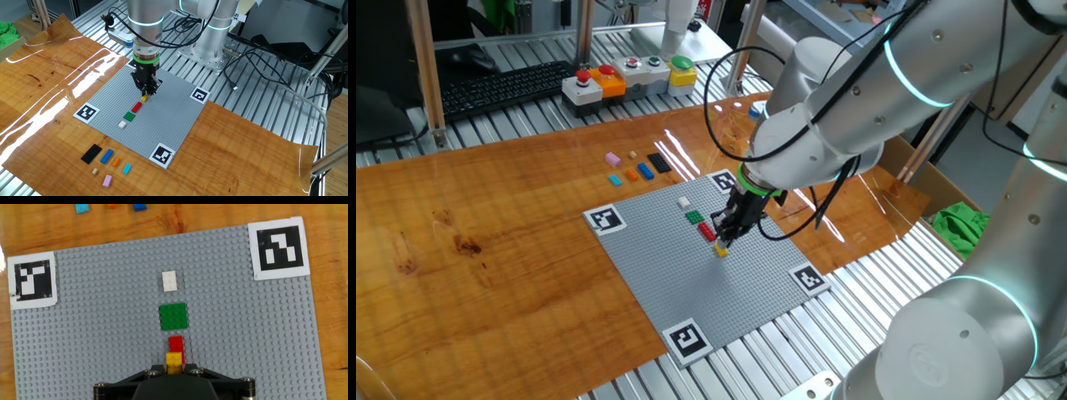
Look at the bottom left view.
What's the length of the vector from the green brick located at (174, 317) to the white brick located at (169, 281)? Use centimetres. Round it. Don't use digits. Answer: four centimetres
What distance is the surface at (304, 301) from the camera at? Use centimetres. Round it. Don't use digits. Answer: twenty-nine centimetres
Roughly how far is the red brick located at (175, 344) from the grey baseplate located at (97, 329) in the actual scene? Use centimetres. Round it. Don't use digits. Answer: ten centimetres
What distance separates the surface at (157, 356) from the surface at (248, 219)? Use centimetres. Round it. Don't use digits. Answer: twenty centimetres
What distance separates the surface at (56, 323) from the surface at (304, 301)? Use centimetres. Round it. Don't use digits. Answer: thirty-one centimetres
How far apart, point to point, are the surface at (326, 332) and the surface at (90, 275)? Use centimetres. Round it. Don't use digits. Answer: thirty centimetres
